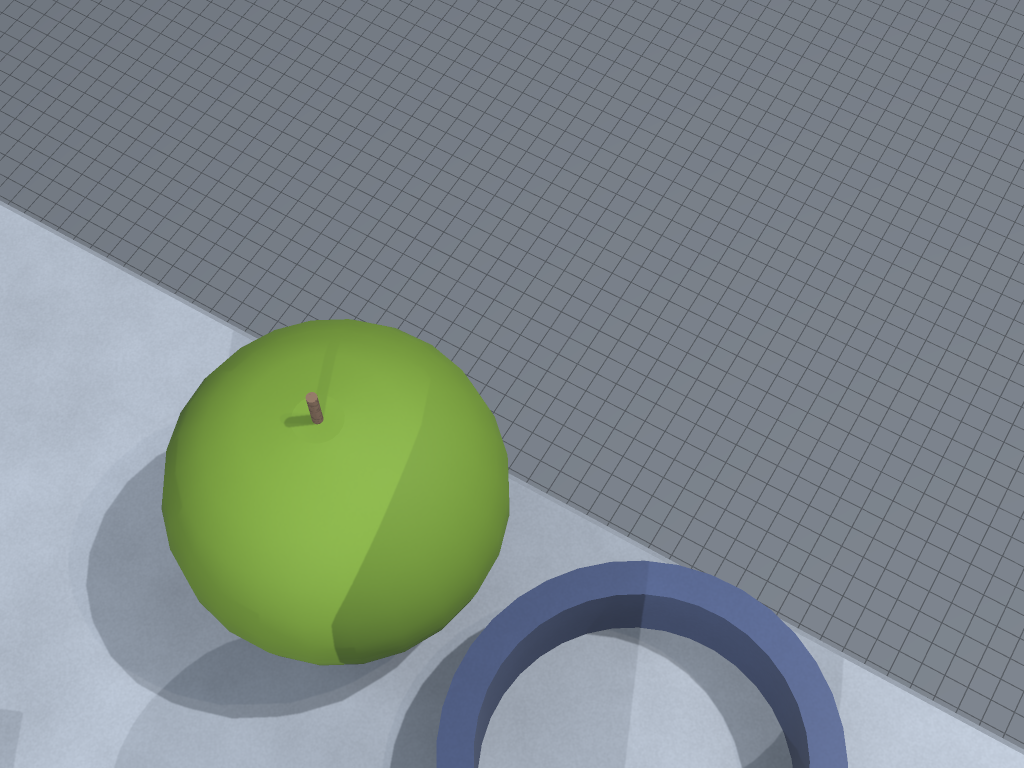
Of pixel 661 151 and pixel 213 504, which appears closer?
pixel 213 504

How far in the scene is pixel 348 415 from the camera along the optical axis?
0.337 metres

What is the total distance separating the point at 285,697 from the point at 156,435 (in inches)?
3.26

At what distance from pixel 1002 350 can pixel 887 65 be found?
270mm

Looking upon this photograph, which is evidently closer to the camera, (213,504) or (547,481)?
(213,504)

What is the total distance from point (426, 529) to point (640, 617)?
0.244ft

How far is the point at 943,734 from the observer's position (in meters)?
0.378

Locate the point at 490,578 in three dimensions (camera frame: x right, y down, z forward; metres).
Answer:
(-0.005, 0.050, 0.399)

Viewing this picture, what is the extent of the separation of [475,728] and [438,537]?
4.9 cm

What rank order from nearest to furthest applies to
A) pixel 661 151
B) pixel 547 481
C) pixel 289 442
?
pixel 289 442 < pixel 547 481 < pixel 661 151

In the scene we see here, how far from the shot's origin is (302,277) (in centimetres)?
117.5

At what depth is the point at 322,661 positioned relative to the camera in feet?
1.163

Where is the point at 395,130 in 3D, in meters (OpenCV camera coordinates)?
(-0.093, -0.202, 1.238)

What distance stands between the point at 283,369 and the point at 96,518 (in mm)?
95

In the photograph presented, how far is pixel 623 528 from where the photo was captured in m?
1.074

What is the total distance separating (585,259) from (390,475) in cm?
85.5

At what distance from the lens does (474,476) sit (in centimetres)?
34.7

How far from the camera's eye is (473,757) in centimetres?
35.3

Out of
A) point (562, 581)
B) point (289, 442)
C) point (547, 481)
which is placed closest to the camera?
point (289, 442)

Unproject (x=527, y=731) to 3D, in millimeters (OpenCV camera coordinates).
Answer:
(4, 85, 380)

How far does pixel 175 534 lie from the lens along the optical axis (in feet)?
1.144

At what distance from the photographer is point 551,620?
0.370 m
